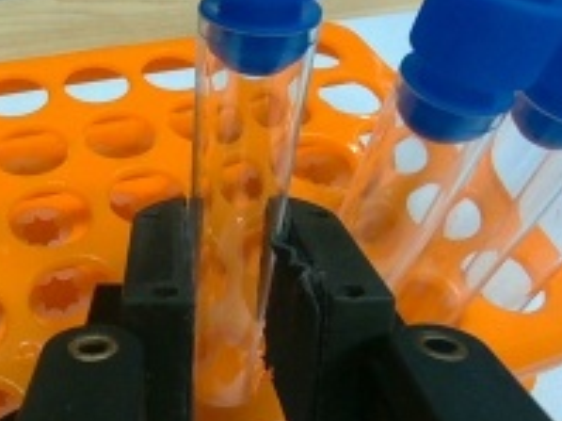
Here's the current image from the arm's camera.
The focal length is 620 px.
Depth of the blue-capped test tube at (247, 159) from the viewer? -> 72 mm.
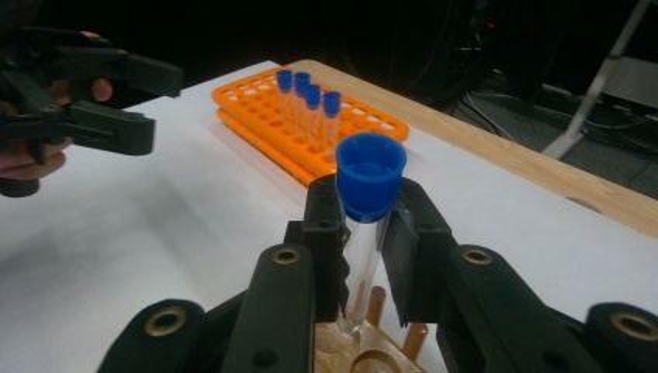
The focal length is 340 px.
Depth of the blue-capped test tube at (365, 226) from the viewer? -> 79 mm.
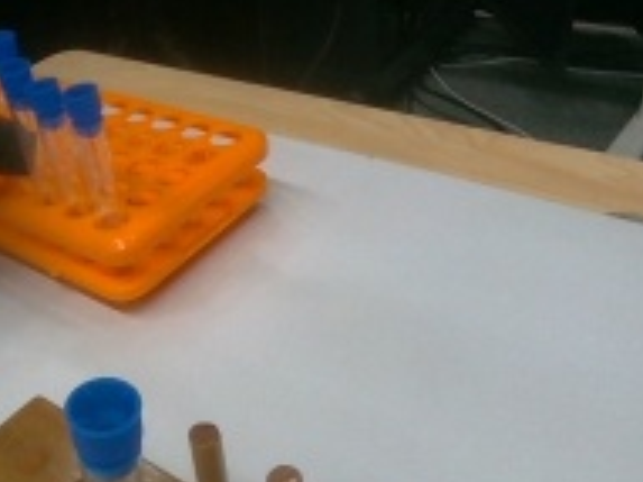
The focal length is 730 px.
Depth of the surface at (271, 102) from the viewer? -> 594 mm.
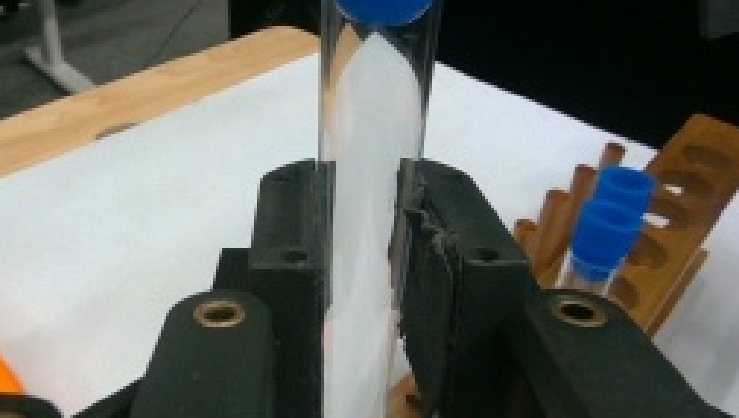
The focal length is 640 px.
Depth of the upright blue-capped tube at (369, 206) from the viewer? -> 76 mm.
